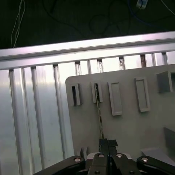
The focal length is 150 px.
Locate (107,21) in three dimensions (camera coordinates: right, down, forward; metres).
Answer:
(0.156, -0.504, 1.100)

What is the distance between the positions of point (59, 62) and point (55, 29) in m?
0.959

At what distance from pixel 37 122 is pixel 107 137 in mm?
127

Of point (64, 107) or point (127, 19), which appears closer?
point (64, 107)

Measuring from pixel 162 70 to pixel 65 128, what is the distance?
0.202 m

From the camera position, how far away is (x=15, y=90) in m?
0.268

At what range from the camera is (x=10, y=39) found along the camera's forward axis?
113.8 centimetres

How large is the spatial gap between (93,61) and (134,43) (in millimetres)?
81

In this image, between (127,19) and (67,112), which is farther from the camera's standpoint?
(127,19)

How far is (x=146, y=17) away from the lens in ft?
3.575

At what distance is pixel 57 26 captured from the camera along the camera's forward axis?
111.8 cm

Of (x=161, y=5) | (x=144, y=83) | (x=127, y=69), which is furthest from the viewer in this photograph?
(x=161, y=5)

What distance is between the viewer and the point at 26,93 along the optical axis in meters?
0.267

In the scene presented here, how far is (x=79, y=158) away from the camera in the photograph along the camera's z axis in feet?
0.354

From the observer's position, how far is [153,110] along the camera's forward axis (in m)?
0.245

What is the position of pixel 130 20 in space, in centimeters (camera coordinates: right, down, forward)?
(33.6, -51.9, 109.3)

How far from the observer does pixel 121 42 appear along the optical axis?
10.27 inches
